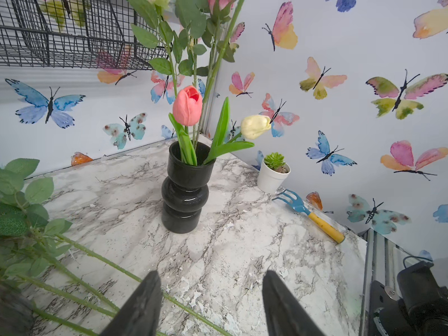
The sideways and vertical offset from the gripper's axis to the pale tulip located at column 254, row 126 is 6.5 centimetres to the right and 2.1 centimetres up.
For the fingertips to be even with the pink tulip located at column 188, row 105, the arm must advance 15.4 centimetres.
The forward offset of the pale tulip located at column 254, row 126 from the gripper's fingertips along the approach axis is 19.9 centimetres.
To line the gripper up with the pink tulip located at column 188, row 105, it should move 2.3 centimetres to the left and 5.4 centimetres up.
